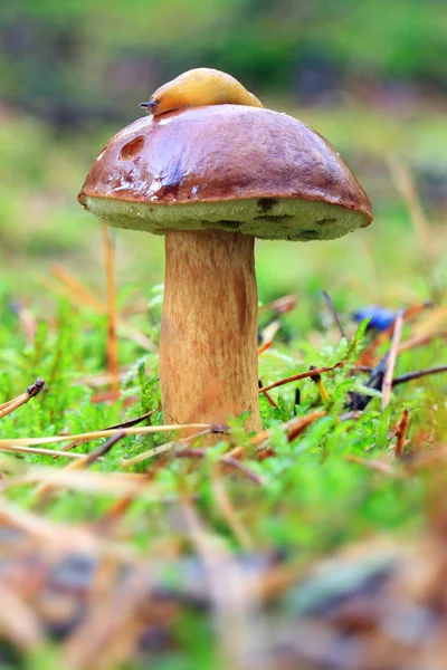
Question: Estimate the true distance between the mushroom gills at <234, 218> and the mushroom stem at <209, 328>. Reply in plain English.
Answer: About 34 millimetres.

Question: Camera-to-mushroom gills at <234, 218> range? Reply in plain English.
Answer: It's roughly 240 millimetres from the lens.

Question: Measure the straight-line distance from the mushroom at <219, 231> to the yellow slug at <199, 92>. Reply in plain English.
Answer: Roughly 36 millimetres in a straight line.

Question: What is the depth value of the mushroom at <219, 231>? Reply in plain English.
Answer: Close to 255 millimetres.

